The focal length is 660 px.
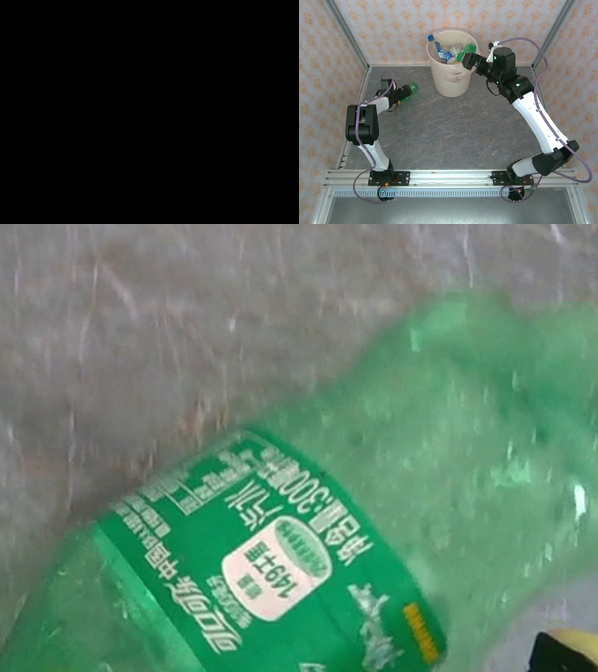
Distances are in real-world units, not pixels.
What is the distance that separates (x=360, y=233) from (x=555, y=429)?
0.285ft

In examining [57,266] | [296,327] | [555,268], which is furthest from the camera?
[555,268]

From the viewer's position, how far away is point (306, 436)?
0.365ft

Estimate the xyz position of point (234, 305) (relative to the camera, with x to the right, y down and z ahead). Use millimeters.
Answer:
(-16, -36, 166)

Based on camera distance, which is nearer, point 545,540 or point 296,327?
point 545,540

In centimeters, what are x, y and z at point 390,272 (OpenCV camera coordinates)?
(2.6, -5.1, 19.6)

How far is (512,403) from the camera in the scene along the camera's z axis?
13.5cm

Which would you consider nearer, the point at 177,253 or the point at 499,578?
the point at 499,578

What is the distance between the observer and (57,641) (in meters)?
0.088

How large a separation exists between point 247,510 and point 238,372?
73 millimetres

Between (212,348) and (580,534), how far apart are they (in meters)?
0.088

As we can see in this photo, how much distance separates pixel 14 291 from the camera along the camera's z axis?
0.136 metres

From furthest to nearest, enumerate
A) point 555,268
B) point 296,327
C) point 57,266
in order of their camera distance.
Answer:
point 555,268 → point 296,327 → point 57,266

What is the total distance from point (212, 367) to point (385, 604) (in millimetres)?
81

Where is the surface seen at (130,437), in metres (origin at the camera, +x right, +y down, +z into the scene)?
(-0.038, -0.002, 0.145)

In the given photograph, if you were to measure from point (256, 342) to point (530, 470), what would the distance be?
0.237 ft

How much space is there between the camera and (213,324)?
0.529 ft

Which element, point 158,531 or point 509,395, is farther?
point 509,395

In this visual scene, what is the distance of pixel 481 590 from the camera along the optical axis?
116 mm

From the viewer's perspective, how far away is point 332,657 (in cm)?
9.3

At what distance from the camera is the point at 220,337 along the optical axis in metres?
0.162

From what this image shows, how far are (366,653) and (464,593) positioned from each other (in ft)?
0.079

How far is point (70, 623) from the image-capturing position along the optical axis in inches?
3.50
